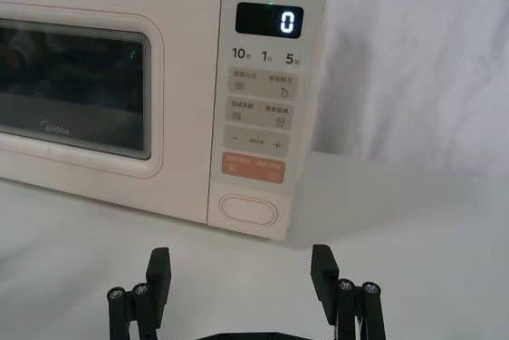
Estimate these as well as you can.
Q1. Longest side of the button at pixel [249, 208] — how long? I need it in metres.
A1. 0.058 metres

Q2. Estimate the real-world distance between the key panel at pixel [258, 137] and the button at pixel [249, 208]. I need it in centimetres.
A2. 7.7 centimetres

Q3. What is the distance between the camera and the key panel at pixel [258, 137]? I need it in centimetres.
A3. 31.4 centimetres

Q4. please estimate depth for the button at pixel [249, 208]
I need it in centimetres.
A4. 34.7 centimetres

